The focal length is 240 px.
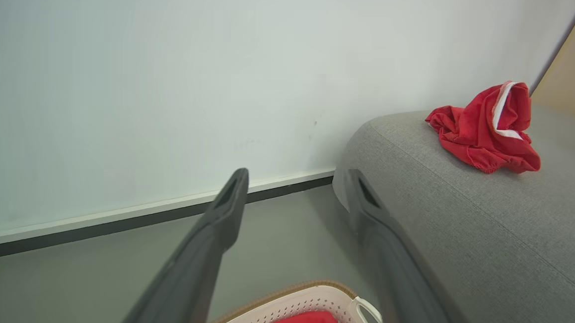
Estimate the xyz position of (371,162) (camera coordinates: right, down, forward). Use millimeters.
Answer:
(184, 3, 515)

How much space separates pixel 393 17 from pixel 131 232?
0.828m

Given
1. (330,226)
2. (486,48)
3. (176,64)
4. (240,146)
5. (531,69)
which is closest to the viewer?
(176,64)

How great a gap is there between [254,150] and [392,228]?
0.558 m

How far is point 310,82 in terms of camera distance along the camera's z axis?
57.9 centimetres

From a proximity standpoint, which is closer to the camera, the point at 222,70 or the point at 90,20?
the point at 90,20

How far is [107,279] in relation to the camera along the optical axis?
1.587ft

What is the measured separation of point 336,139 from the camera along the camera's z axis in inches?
28.57

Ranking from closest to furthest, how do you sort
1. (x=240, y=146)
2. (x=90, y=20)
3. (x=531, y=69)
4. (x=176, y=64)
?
(x=90, y=20)
(x=176, y=64)
(x=240, y=146)
(x=531, y=69)

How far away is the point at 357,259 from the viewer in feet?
1.975

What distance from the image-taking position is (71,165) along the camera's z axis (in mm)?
457

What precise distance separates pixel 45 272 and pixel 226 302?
14.93 inches

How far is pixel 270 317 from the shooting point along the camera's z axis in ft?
1.304

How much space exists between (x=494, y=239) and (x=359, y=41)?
0.492 metres

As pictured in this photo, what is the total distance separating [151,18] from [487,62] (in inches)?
40.76

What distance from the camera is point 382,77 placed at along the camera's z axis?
66.4 centimetres

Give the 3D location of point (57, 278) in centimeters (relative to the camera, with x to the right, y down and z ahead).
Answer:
(-47.0, 23.8, 46.7)

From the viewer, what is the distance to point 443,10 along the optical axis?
61.6cm

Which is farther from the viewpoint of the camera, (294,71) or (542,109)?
(542,109)

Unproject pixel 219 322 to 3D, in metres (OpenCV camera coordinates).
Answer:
(-0.097, 0.230, 0.331)

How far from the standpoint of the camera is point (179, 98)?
0.477 metres

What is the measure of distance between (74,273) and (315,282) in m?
0.498

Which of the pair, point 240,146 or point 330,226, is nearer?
point 240,146
